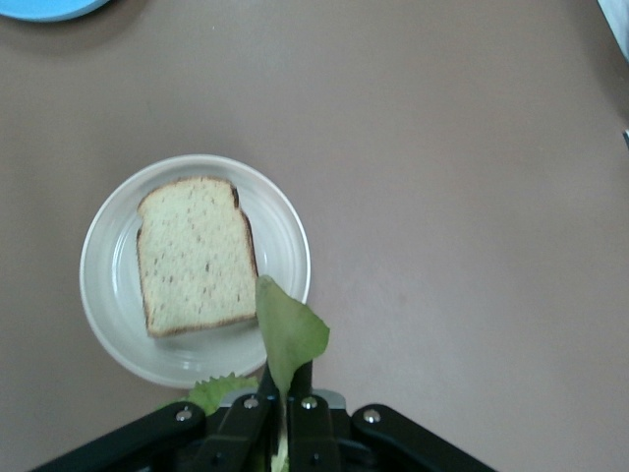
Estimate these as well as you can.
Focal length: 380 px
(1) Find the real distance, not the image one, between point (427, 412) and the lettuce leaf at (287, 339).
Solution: 26.1 cm
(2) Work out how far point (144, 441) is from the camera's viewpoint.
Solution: 9.9 cm
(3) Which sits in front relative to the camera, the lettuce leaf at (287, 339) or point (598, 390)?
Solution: the lettuce leaf at (287, 339)
